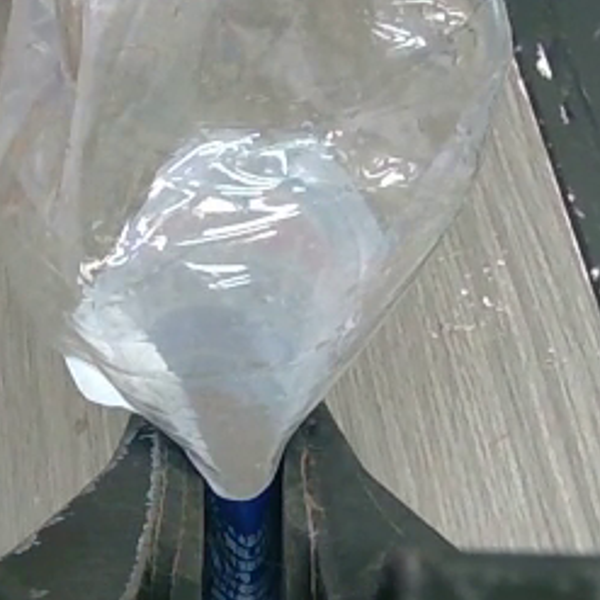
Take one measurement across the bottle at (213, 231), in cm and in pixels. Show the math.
True size ~ 4.7 cm
Endpoints: (0, 170), (402, 285)
Apparent size = sqrt((402 - 0)**2 + (285 - 170)**2) = 418 px
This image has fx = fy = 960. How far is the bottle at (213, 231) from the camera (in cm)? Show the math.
Depth = focal length * true size / apparent size = 960 * 4.7 / 418 = 10.8 cm
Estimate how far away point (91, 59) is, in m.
0.098
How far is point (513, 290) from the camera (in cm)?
33.7
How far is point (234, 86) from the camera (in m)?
0.099
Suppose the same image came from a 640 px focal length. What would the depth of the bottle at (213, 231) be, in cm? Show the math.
Depth = focal length * true size / apparent size = 640 * 4.7 / 418 = 7.2 cm
